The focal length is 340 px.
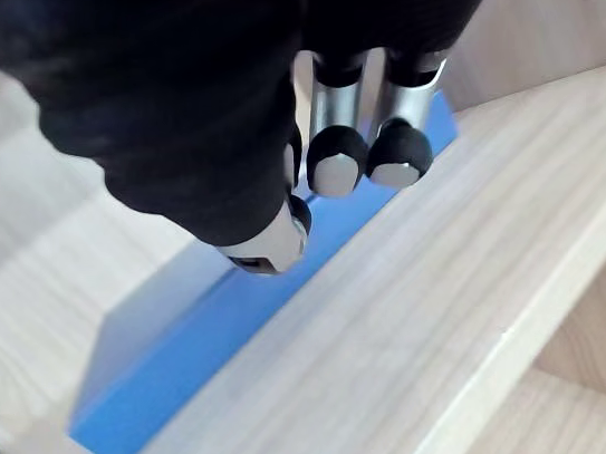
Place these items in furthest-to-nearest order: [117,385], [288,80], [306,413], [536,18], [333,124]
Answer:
1. [536,18]
2. [117,385]
3. [306,413]
4. [333,124]
5. [288,80]

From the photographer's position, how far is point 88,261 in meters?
0.335

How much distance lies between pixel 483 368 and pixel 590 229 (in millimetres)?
76

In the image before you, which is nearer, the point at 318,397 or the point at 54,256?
the point at 318,397

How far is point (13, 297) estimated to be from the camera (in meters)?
0.307

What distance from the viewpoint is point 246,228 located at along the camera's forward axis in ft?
0.271

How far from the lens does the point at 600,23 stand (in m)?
0.212

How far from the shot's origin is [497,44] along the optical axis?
0.842 ft

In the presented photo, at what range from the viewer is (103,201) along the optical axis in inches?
13.25

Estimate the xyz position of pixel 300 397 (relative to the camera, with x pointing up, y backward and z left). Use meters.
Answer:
(-0.078, -0.153, 0.001)

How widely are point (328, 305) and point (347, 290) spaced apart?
0.014 meters

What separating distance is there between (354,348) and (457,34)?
127 mm

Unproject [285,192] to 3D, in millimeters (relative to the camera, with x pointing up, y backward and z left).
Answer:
(9, -90, 5)

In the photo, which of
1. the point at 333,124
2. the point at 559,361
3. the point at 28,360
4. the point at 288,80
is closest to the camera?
the point at 288,80

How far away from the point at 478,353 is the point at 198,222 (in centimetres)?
11.1

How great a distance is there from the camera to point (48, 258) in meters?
0.319

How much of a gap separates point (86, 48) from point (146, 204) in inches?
1.26

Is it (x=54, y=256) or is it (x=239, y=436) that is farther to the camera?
(x=54, y=256)

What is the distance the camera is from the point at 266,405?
16.1 centimetres

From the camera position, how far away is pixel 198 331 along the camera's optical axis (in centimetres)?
19.2

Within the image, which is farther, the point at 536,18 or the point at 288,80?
the point at 536,18

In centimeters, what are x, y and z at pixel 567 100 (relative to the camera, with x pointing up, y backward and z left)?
(8.0, -22.8, -16.8)

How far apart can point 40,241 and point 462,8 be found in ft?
1.265
